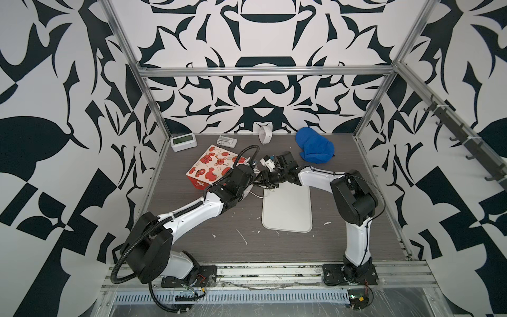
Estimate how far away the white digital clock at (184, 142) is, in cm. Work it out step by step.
Edges: (170, 145), (197, 139)
Physical size ≈ 14.9 cm
Size in the image = √((197 − 170)² + (145 − 139)²) = 28 px
Focal length ≈ 200 px
Distance = focal length × physical size ÷ size in the image = 200 × 14.9 ÷ 28 = 106.4 cm
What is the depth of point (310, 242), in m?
0.835
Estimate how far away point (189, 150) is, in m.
1.142
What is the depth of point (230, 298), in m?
0.711
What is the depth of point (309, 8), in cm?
76.9
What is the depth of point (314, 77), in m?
0.999
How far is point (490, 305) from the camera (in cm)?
57.3
